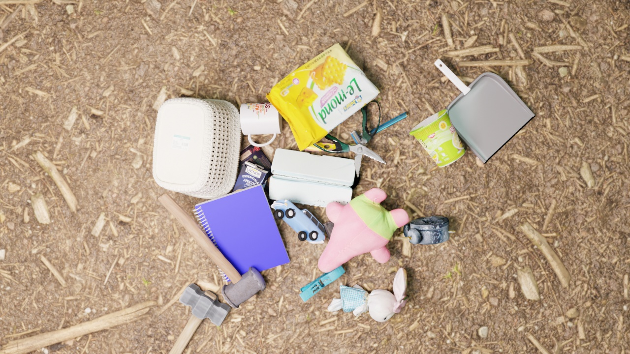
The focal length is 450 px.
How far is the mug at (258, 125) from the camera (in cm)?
107.7
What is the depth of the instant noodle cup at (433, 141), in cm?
104.8
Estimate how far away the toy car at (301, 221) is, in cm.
106.0
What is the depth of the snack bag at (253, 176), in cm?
110.6
